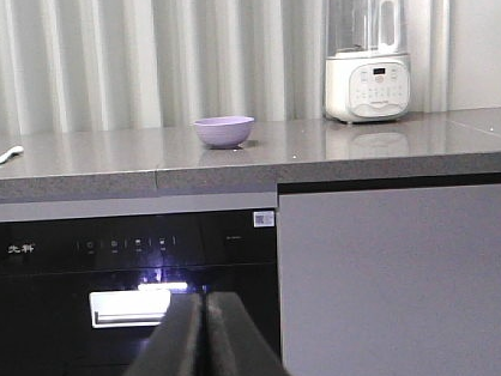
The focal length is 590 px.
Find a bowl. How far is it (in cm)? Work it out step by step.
Location: (225, 132)
Endpoints: (197, 132), (249, 132)
Span in the image = 249 - 197 = 52 px
True span ≈ 11.3 cm
Distance from the camera = focal length * true span / span in the image = 590 * 11.3 / 52 = 128.2 cm
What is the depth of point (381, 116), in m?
1.49
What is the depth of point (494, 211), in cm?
112.9
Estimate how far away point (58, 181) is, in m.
1.12
